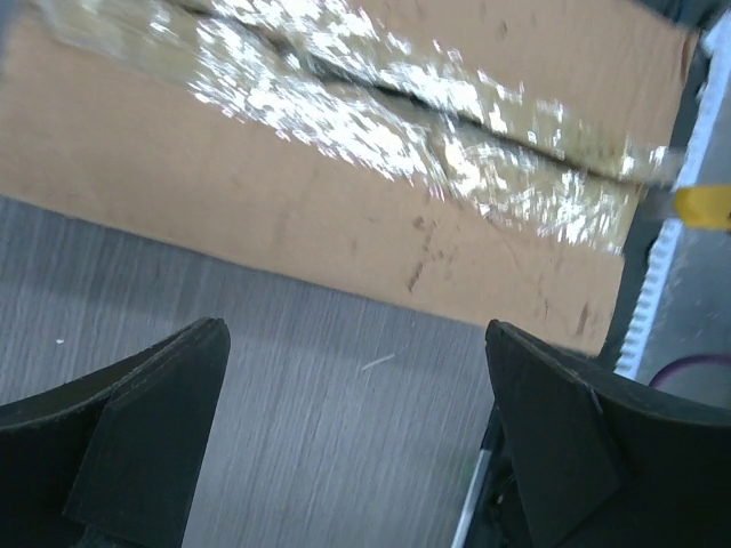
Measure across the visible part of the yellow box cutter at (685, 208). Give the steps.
True span ≈ 1.8 cm
Edge pixels: (685, 187), (685, 224)
Span in pixels = 224 - 187 = 37 px
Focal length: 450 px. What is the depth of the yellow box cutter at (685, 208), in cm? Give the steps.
Depth = focal length · true span / span in pixels = 450 · 1.8 / 37 = 21.9 cm
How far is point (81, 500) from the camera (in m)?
0.072
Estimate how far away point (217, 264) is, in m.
0.264
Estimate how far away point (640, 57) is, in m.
0.210
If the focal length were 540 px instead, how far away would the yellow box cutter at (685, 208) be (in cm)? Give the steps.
Depth = focal length · true span / span in pixels = 540 · 1.8 / 37 = 26.3 cm
